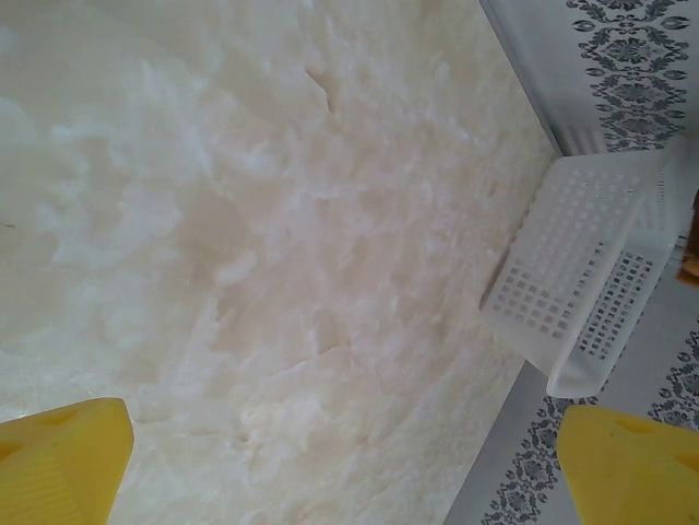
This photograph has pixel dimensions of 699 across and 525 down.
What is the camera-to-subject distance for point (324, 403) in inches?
13.04

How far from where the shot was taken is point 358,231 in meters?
0.285

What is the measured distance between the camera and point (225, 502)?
0.291m

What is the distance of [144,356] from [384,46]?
0.686 ft

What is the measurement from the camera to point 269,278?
24.5 cm

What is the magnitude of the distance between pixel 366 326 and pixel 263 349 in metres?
0.096

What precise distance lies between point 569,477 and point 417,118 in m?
0.240

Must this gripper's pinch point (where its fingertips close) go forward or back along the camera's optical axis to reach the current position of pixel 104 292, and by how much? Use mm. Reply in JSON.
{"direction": "forward", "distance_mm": 89}

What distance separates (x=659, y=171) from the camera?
37.3cm

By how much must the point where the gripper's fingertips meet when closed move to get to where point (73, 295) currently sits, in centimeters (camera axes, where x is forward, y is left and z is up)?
(8.1, 11.1, 2.2)

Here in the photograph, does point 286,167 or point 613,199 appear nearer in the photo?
point 286,167

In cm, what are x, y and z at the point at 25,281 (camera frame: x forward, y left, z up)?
(16.1, 12.0, -0.6)

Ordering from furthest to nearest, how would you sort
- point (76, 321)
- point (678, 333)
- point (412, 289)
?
point (678, 333)
point (412, 289)
point (76, 321)

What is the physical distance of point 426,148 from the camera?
303 mm

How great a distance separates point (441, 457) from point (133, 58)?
57.2cm

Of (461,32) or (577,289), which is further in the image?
(577,289)

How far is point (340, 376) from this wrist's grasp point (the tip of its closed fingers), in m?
0.244

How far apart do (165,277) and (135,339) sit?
33 millimetres

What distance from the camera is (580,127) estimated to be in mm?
450

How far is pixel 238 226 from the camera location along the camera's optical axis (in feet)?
0.716

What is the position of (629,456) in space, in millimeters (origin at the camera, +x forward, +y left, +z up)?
(73, -49, -33)

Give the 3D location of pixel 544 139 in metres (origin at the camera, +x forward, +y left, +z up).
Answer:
(0.433, -0.205, 0.128)

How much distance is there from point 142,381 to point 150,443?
4.2 cm

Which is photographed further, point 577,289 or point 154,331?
point 577,289

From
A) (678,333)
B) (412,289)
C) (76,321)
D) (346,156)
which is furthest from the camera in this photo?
(678,333)

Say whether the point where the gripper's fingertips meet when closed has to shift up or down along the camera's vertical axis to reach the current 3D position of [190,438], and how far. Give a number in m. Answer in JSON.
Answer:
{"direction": "down", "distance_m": 0.065}

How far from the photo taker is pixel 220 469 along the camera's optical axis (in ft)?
0.905
